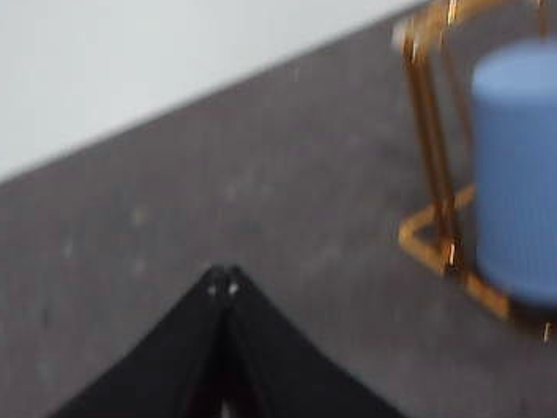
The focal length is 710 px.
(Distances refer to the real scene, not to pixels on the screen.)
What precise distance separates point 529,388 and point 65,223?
0.423 m

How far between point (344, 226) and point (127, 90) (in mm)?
353

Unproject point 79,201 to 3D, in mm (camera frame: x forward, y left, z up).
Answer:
(678, 191, 7)

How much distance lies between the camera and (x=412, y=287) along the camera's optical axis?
471 mm

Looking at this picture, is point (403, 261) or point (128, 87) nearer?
point (403, 261)

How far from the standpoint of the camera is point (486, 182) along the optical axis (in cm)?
37.0

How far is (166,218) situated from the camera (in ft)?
2.017

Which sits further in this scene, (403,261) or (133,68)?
(133,68)

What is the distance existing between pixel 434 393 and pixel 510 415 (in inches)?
1.55

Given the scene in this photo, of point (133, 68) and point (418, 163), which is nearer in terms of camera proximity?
point (418, 163)

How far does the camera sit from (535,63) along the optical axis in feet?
1.142

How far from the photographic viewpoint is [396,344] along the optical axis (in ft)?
1.427

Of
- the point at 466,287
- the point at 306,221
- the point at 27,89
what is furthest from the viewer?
the point at 27,89

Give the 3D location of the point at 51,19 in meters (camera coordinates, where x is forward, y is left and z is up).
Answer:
(0.712, 0.234, 0.195)

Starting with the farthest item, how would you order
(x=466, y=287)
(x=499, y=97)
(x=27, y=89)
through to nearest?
1. (x=27, y=89)
2. (x=466, y=287)
3. (x=499, y=97)

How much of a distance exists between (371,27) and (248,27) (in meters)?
0.150

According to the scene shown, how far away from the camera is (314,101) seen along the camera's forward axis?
0.724 m

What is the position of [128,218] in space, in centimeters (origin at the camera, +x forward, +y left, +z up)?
(63.0, 13.3, -0.9)

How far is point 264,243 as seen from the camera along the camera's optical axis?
1.799 feet

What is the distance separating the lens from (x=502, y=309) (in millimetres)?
435

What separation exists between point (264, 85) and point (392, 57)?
14.0 centimetres

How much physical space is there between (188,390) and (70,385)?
0.414 m

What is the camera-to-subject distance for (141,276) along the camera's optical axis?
554 mm
